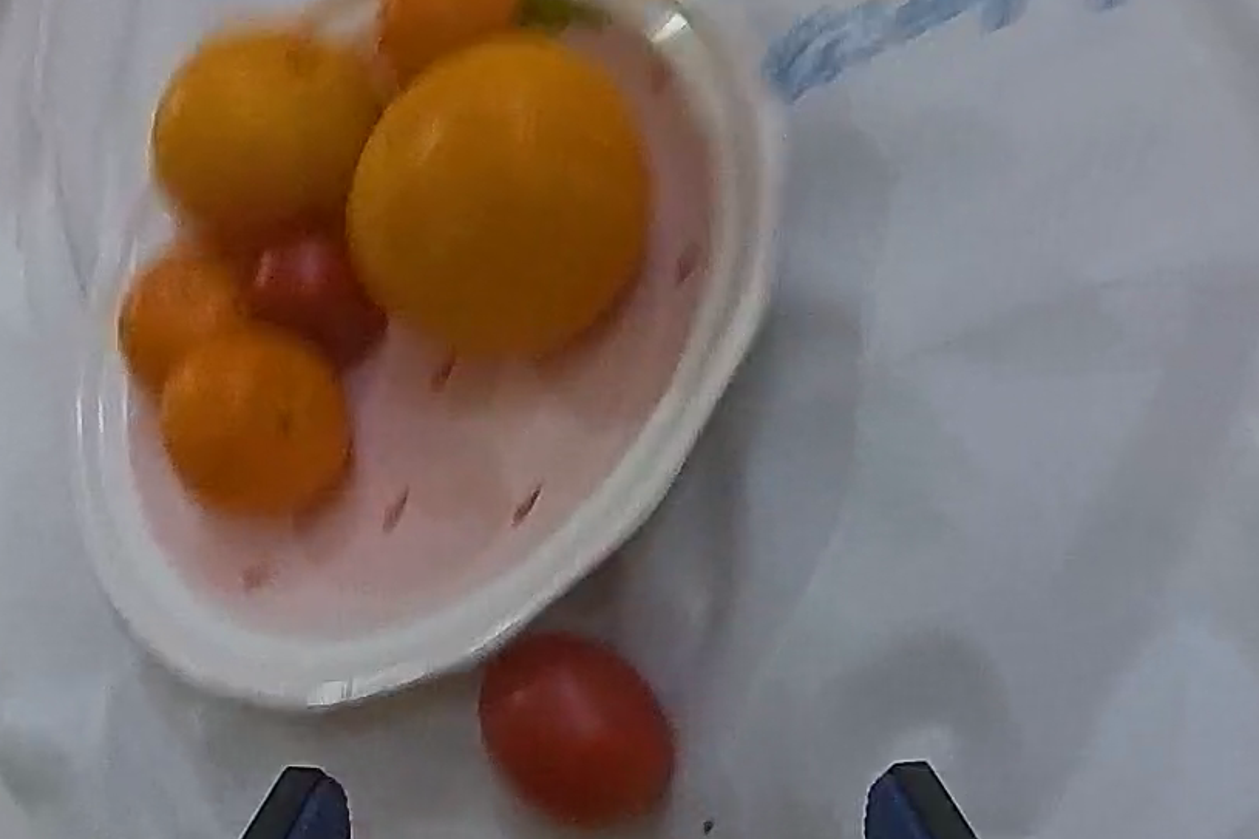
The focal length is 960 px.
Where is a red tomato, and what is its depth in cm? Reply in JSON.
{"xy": [575, 725], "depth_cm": 16.2}
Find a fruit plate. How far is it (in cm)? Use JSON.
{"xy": [644, 465], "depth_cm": 15.9}
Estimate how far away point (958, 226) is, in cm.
15.2
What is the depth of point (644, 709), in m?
0.166
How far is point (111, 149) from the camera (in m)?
0.274
